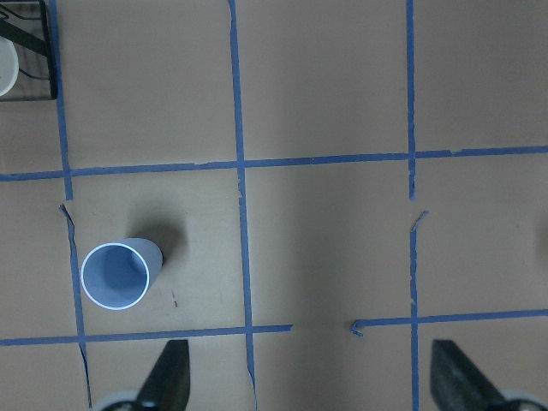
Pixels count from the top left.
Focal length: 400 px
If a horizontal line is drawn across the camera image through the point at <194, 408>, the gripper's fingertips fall above it.
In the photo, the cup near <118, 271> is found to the left of the gripper.
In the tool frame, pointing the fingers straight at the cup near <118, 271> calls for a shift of 9in left and 3in down.
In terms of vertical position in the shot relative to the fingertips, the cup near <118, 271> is further up.
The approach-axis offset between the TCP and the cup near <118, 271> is 15in.
